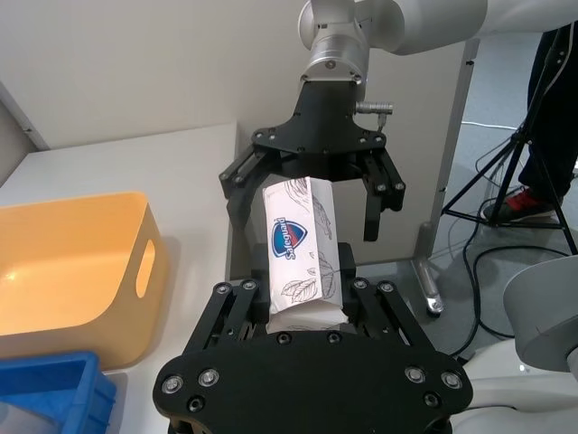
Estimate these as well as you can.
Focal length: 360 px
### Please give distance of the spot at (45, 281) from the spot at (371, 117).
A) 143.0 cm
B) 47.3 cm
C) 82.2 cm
C)

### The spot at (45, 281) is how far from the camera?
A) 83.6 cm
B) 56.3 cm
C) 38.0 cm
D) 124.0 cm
B)

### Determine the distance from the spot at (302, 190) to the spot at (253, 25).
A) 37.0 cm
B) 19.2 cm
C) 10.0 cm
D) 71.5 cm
D)

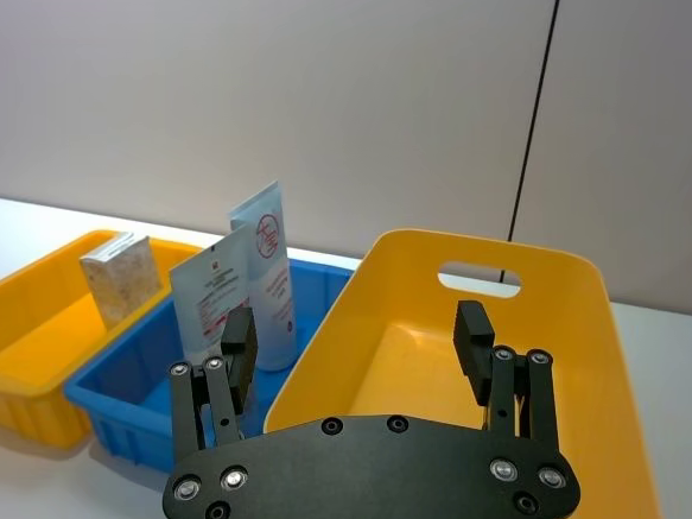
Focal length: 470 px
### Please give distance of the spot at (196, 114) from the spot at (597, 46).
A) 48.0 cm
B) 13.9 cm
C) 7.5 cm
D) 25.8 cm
A)

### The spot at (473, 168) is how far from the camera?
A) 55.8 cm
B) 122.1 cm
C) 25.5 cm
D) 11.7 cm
A)

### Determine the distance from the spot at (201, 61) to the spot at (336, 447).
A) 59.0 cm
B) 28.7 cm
A)

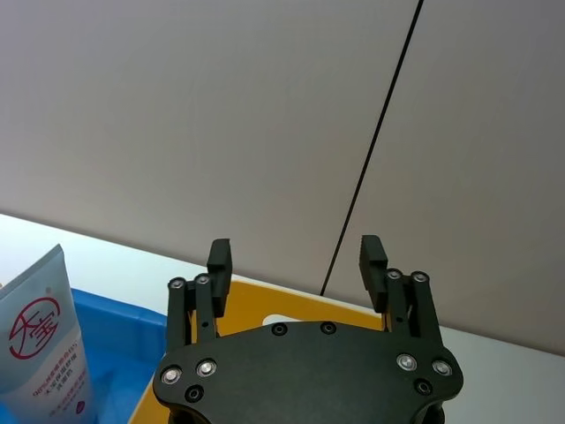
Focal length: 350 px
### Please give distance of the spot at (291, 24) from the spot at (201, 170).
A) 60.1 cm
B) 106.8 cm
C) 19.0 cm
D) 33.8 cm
C)

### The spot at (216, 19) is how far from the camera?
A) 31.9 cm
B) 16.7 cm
A)

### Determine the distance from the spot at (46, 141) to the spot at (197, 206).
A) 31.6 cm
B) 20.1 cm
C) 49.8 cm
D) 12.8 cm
B)

